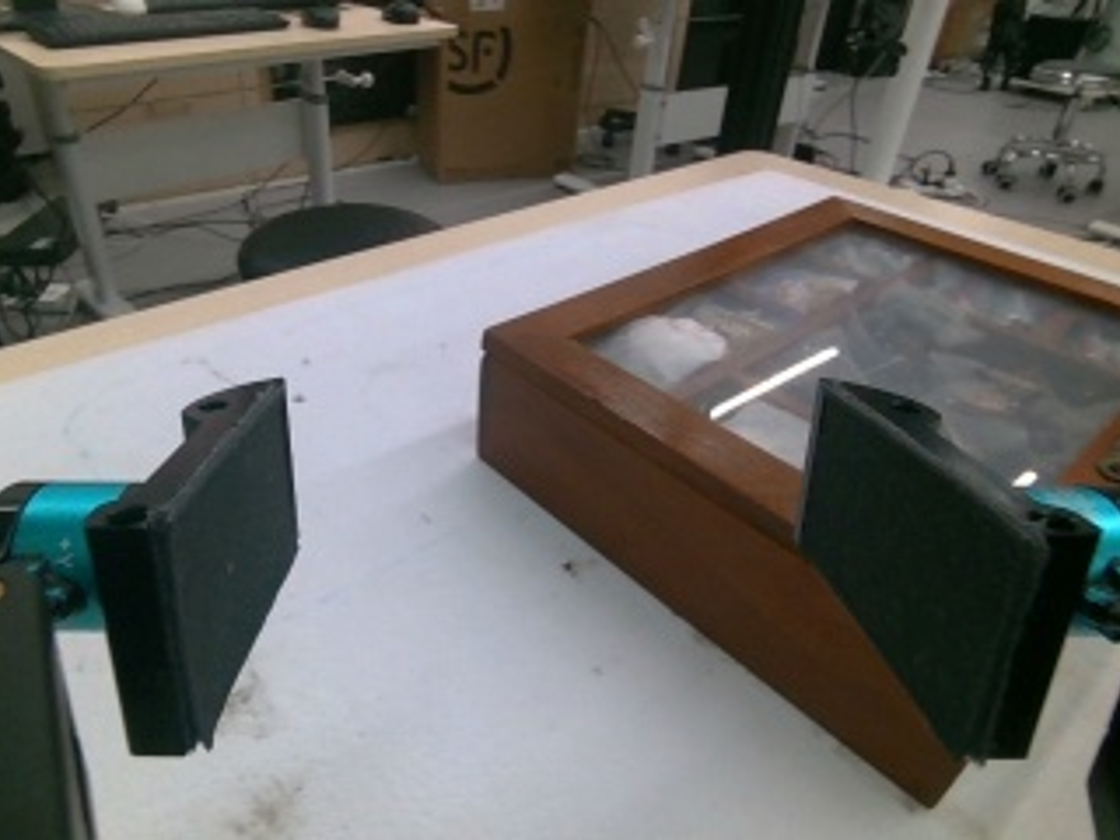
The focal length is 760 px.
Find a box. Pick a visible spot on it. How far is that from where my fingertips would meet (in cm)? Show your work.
Where the fingertips would meet: pixel (544, 470), depth ≈ 11.4 cm
Box: pixel (498, 78), depth ≈ 260.9 cm
Forward = object depth − fingertip depth = 260.9 − 11.4 = 249.5 cm
Right of the fingertips ≈ 5.5 cm
Down from the fingertips ≈ -118.2 cm
Straight-line distance = √(forward² + right² + down²) = √(249.5² + 5.5² + (-118.2)²) = 276.1 cm
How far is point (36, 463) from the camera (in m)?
0.311
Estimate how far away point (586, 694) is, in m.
0.230
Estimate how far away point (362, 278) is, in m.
0.468
